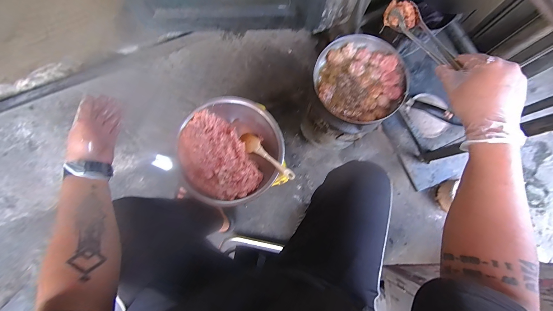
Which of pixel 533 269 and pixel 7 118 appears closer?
pixel 533 269

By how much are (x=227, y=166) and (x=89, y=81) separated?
77.1cm

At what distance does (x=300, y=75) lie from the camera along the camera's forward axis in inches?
43.11

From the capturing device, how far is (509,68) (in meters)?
0.325

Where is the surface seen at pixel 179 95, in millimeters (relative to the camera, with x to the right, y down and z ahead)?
(-420, -259, 1042)

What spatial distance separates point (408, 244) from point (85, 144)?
1.128 metres

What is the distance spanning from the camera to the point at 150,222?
0.600 metres

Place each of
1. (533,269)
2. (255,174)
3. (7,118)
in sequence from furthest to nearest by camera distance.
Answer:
(7,118) > (255,174) > (533,269)

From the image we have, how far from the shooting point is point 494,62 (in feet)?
1.077

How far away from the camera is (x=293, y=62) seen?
1084 millimetres

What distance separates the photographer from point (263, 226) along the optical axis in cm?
100.4

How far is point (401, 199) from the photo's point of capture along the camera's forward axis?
104.5 cm

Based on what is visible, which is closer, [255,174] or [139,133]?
[255,174]

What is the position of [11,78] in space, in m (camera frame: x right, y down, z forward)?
(-1.045, -0.302, 0.955)

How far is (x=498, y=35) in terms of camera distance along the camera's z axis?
903 millimetres

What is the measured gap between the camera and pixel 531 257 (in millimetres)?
283

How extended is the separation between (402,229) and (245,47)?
1015mm

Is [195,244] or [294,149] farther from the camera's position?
[294,149]

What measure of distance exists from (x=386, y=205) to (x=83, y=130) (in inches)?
24.91

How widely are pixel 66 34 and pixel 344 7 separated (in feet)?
3.758

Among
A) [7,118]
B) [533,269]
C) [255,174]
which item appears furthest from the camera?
[7,118]

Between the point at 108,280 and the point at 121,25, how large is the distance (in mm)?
1000

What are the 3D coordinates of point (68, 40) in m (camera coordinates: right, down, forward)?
(-0.863, -0.476, 1.004)
